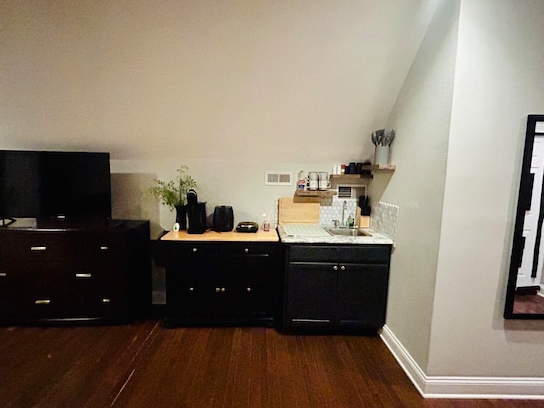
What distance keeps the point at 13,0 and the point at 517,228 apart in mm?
3463

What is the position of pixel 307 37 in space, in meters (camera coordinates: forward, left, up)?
(2.08, -0.25, 1.16)

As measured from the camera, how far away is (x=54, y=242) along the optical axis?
2485mm

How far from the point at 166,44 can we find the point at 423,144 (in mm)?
1936

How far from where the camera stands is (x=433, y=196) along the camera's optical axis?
1936mm

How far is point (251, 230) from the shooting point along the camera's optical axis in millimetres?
2858

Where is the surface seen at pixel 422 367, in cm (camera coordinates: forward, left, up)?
(201, -99, -107)

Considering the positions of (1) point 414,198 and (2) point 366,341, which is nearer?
(1) point 414,198

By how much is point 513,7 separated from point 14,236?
3866 mm

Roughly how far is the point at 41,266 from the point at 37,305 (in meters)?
0.35

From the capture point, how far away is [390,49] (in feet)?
7.13

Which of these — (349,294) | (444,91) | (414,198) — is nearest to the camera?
(444,91)

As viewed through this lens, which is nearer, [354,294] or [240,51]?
[240,51]

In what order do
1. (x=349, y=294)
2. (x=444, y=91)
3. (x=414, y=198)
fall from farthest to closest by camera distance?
(x=349, y=294), (x=414, y=198), (x=444, y=91)

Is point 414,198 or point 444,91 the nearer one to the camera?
point 444,91

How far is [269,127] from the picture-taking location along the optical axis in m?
2.72

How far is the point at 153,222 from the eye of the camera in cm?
307

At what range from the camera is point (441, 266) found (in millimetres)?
1885

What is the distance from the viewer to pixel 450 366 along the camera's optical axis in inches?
77.2

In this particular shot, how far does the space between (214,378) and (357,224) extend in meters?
1.91

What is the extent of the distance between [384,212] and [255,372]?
1681 mm

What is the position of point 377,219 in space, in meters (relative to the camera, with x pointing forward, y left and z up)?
(2.86, -0.99, -0.14)

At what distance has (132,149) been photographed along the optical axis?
2.88 meters
